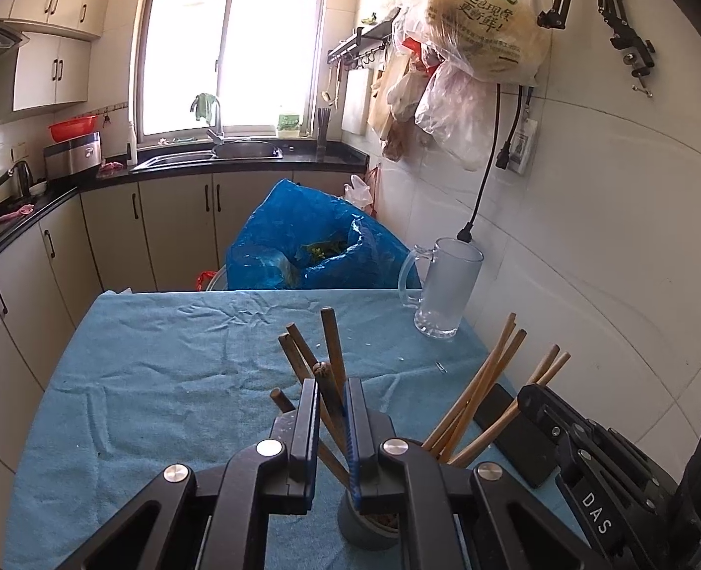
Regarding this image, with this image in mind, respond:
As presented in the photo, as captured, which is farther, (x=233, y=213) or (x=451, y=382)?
(x=233, y=213)

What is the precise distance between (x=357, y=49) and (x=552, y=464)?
5.338 feet

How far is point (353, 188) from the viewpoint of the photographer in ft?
3.894

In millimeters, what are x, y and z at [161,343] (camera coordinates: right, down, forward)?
(-279, 83, 383)

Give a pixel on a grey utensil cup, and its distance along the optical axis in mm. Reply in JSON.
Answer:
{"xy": [368, 529], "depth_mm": 166}

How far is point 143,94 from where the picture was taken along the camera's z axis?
1328 millimetres

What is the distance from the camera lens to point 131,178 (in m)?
1.082

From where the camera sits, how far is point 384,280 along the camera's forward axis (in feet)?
2.270

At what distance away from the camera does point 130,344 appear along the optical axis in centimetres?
36.7

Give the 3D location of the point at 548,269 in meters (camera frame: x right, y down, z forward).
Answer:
(0.361, -0.036, 0.470)

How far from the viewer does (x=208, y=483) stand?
0.062 meters

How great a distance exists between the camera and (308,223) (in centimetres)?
77.7

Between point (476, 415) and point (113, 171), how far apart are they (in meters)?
1.806

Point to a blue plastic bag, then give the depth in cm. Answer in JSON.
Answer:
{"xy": [315, 244], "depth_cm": 82.0}

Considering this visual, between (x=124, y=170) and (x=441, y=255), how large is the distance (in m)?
1.559

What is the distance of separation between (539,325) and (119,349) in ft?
2.341

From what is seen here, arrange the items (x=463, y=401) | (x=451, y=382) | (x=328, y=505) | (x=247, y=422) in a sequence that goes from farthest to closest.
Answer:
(x=451, y=382)
(x=247, y=422)
(x=328, y=505)
(x=463, y=401)

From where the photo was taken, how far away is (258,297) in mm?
512

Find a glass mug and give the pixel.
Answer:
(446,288)

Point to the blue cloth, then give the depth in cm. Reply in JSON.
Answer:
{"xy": [161, 383], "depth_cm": 32.6}

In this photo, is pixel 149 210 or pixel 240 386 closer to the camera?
pixel 240 386
